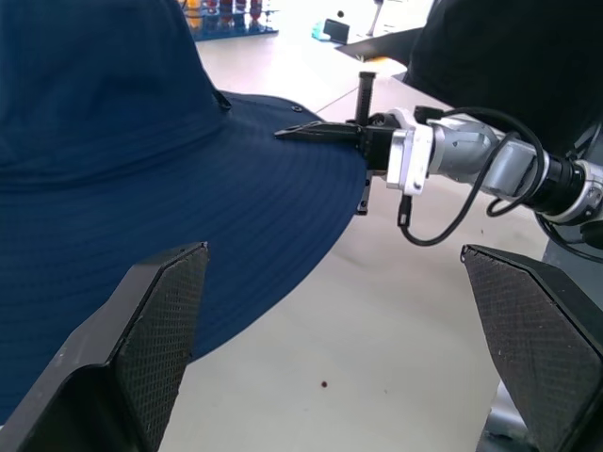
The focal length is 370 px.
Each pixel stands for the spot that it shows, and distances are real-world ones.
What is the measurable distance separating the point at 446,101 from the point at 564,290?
2.778 feet

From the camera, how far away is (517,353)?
3.08 inches

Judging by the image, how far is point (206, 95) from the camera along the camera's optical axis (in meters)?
0.235

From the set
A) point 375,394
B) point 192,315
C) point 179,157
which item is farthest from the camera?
point 375,394

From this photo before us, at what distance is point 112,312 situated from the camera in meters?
0.065

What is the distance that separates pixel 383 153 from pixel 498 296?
0.768 feet

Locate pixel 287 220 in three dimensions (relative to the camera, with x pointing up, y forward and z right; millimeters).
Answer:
(4, 195, -6)

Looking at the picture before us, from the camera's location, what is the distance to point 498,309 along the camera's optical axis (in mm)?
87

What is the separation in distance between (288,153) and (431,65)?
2.292 ft

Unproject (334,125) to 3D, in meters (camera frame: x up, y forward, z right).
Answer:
(0.084, 0.303, 0.028)

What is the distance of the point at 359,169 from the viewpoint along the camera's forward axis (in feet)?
0.924

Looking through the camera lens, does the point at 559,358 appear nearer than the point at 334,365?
Yes

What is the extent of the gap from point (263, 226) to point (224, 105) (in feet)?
0.402

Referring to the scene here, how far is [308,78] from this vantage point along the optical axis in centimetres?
68.0

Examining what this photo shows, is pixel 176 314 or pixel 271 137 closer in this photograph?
pixel 176 314

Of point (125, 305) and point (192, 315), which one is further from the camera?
point (192, 315)

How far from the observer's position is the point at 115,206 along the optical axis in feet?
0.585

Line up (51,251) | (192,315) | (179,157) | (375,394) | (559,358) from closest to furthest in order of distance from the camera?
(559,358), (192,315), (51,251), (179,157), (375,394)

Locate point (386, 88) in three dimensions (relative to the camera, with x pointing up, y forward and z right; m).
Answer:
(0.279, 0.730, 0.172)

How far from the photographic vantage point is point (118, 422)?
2.44 inches

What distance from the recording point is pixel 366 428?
0.913 ft

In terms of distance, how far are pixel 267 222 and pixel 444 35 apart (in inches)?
31.33

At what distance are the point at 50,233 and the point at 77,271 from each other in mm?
25
